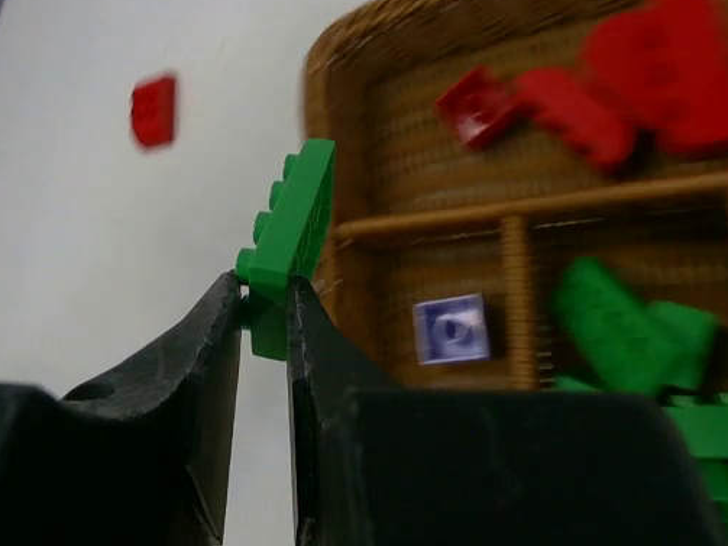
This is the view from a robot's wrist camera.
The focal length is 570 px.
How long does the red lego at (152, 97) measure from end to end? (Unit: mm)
Judging from the image, the red lego at (152, 97) is about 54mm long.
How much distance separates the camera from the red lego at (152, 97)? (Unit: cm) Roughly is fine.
The red lego at (152, 97) is at a depth of 46cm.
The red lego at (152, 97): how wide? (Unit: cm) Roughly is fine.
The span of the red lego at (152, 97) from edge to edge is 4cm.
